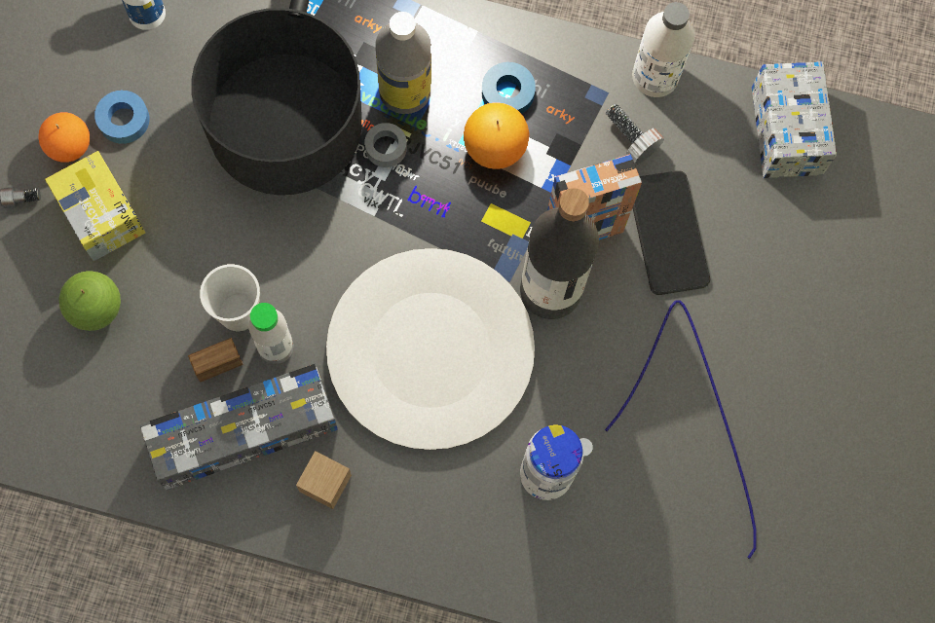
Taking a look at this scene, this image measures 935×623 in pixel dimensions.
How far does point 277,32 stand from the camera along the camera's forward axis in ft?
5.93

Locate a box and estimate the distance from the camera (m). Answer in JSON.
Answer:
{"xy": [238, 427], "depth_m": 1.661}

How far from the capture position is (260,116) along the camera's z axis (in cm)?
183.5

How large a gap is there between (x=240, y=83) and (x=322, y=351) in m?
0.37

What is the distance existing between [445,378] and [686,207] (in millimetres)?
369

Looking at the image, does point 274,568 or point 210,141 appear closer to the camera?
point 210,141

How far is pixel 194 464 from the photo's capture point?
1.65 m

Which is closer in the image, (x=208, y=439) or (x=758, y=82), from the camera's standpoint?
(x=208, y=439)

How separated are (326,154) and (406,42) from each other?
0.16 metres

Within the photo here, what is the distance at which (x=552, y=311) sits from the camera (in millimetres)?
1740

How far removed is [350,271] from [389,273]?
0.05 metres

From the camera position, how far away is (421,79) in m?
1.77

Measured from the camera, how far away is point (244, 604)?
2.48m

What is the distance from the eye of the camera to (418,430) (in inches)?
67.60

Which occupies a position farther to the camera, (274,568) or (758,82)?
(274,568)

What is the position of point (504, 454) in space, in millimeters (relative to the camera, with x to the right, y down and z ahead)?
(44, 169, 1724)

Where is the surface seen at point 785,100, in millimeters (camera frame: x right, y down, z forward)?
(390, -259, 1790)

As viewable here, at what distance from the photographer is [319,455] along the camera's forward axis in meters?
1.67
